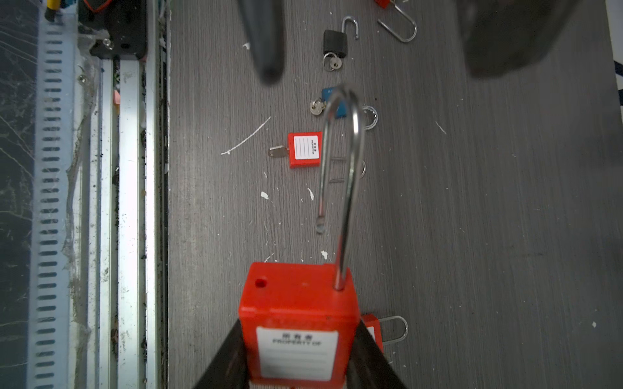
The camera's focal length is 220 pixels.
If the metal rail near (131, 169) is pushed straight away from the red long-shackle padlock near (300, 296), which way does the metal rail near (131, 169) slide in the image, left or right? Answer: Left.
If the camera fired its flash, would the red long-shackle padlock near (300, 296) catch less of that light than the metal rail near (131, 169)? Answer: No.
Between saying the metal rail near (131, 169) is on the photo's right and saying it is on the photo's left, which is accurate, the second or the first? Answer: The second.
Suppose a depth sensor read the red long-shackle padlock near (300, 296) as exactly as far away as the metal rail near (131, 169), and the reading for the metal rail near (131, 169) was accurate. Was the reading for the red long-shackle padlock near (300, 296) too low or too high? Answer: Too high.
A caption banner slides in from one edge of the photo. From which edge, bottom or top, must it come to cover the red long-shackle padlock near (300, 296) before the metal rail near (131, 169)? Answer: Bottom.
